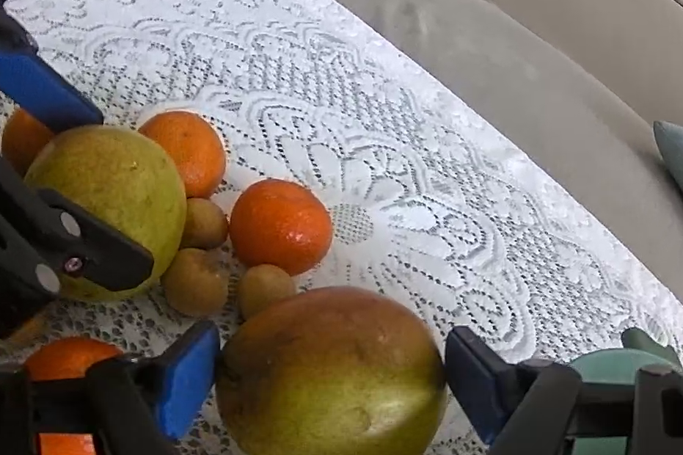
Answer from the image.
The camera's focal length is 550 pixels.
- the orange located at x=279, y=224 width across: 4.5 cm
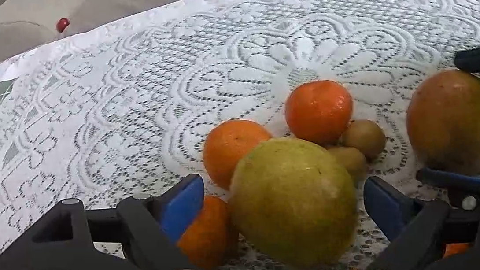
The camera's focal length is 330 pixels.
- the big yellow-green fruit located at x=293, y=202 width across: 6.0 cm
